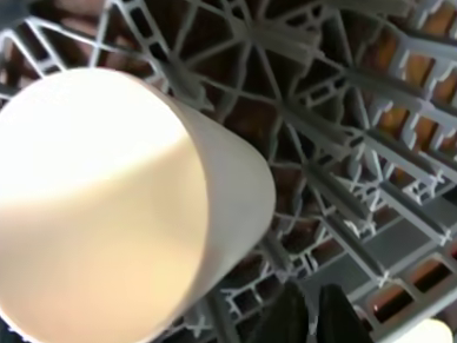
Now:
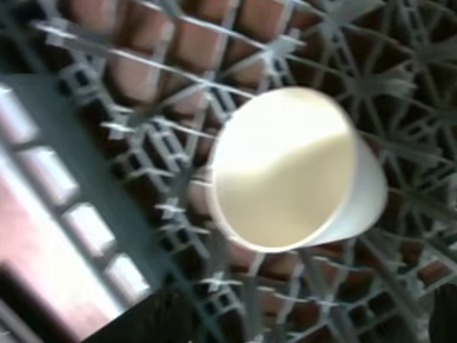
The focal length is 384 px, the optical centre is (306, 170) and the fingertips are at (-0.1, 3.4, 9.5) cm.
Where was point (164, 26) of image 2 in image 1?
out of view
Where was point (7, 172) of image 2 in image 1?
out of view
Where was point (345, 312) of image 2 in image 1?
[229, 299]
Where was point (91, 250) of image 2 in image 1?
out of view
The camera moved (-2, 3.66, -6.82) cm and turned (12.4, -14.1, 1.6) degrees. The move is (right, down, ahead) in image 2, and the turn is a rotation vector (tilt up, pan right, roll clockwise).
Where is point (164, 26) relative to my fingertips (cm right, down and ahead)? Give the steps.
Match in image 1: out of view, so can't triangulate
Estimated depth ≈ 28.0 cm
Right of the camera ≈ -10.5 cm
Down from the camera ≈ -10.6 cm
Offset = (right, down, depth) − fingertips = (-10.5, -10.6, 28.0) − (-0.1, 3.4, 9.5) = (-10.4, -14.0, 18.5) cm
Between the fingers? no
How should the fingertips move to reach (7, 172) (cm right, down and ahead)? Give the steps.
Match in image 1: out of view, so can't triangulate
Estimated depth ≈ 19.9 cm
Right of the camera ≈ -15.7 cm
Down from the camera ≈ 0.1 cm
Offset = (right, down, depth) − fingertips = (-15.7, 0.1, 19.9) − (-0.1, 3.4, 9.5) = (-15.6, -3.3, 10.4) cm
Between the fingers? no
